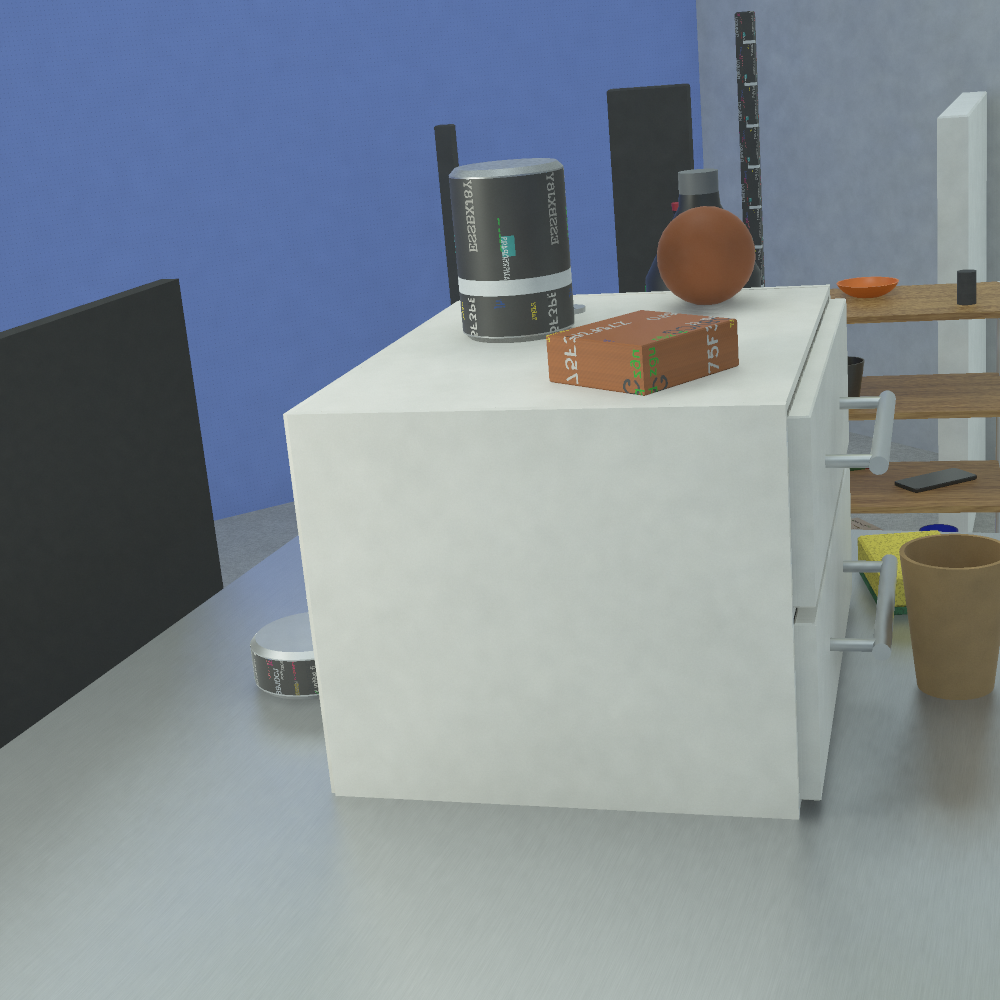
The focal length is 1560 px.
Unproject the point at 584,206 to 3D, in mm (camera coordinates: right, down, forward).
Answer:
(267, -927, 4939)

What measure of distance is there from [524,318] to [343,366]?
144.05 inches

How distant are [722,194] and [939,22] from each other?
106.4 cm

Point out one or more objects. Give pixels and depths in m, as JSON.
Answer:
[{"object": "cup", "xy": [953, 612], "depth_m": 0.958}, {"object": "can", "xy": [512, 249], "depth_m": 0.983}]

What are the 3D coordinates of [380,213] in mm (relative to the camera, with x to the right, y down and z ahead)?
(-350, -838, 4574)

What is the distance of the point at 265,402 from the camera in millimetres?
4506

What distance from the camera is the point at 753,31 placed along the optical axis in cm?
400.9

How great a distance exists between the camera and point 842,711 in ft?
3.215

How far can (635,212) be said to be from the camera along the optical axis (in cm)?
346.4

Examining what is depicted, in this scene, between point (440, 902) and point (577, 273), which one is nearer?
point (440, 902)

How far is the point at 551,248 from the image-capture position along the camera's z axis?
0.992 metres

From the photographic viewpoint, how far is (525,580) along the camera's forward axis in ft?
2.803

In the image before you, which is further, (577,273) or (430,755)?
(577,273)

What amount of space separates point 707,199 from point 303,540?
0.466 meters

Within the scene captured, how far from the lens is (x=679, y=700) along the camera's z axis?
33.55 inches

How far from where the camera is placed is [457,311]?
1135 millimetres

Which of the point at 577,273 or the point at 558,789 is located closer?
the point at 558,789

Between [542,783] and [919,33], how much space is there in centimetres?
381.2
